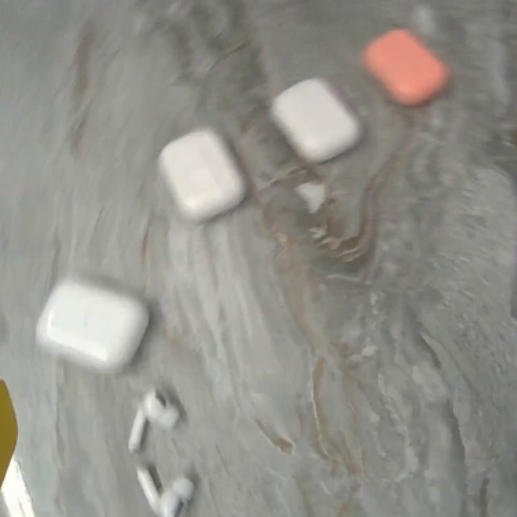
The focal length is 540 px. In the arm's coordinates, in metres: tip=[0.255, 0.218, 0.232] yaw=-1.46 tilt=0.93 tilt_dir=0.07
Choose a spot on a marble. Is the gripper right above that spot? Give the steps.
Marble: at (356, 336)
Going straight down, the gripper lands at: (258, 446)
Error right in the image ≈ 0.058 m
Error up in the image ≈ 0.059 m
Image right, in the arm's axes = (cos(yaw), sin(yaw)) = (cos(-1.46), sin(-1.46)) = (0.111, -0.994)
Image up, in the arm's axes = (-sin(yaw), cos(yaw)) = (0.994, 0.111)
Move = error right * image right + error up * image up = 0.058 * (0.111, -0.994) + 0.059 * (0.994, 0.111) = (0.065, -0.051) m
New position = tip + move = (0.255, 0.218) + (0.065, -0.051) = (0.320, 0.167) m
Length of the move = sqrt(0.065^2 + (-0.051)^2) = 0.083 m
Lined up (within 0.02 m)? 0.083 >= 0.02, so no
